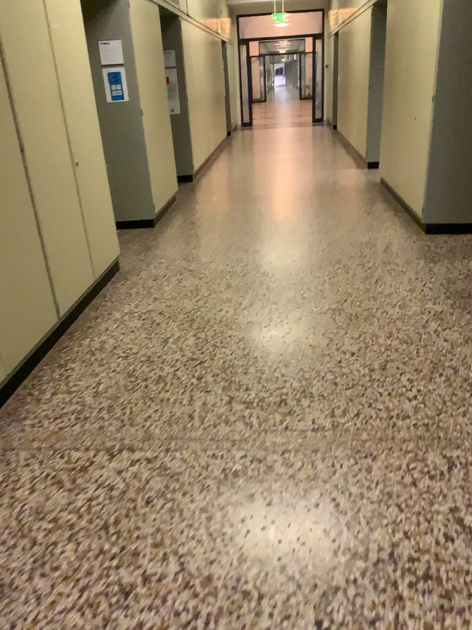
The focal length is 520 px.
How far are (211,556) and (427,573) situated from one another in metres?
0.68

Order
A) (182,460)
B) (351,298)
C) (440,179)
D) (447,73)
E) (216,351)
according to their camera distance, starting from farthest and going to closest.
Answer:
(440,179) → (447,73) → (351,298) → (216,351) → (182,460)

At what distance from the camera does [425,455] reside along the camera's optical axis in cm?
209

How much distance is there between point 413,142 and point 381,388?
3260mm

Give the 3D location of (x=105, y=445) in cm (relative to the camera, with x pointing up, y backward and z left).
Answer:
(-60, -226, 56)

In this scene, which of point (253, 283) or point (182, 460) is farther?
point (253, 283)

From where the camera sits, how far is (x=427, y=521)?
1788 mm

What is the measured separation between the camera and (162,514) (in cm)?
189

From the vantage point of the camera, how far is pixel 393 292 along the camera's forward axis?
3598 mm

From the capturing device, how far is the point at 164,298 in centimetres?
378

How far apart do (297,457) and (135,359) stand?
1209 mm

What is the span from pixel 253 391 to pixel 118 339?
3.35 feet

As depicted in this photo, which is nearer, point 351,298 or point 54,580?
point 54,580

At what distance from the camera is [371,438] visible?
2215 millimetres

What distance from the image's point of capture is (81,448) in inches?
88.8

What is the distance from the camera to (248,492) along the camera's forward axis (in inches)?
77.4

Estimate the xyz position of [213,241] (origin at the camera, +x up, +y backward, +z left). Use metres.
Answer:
(0.64, -4.99, 0.20)

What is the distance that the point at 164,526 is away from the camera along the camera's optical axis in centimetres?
183

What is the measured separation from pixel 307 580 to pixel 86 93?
344 centimetres

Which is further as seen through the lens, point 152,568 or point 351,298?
point 351,298

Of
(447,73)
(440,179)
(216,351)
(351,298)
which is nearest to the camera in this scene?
(216,351)

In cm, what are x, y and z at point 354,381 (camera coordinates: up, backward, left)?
(-37, -263, -60)

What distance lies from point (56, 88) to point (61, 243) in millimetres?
946
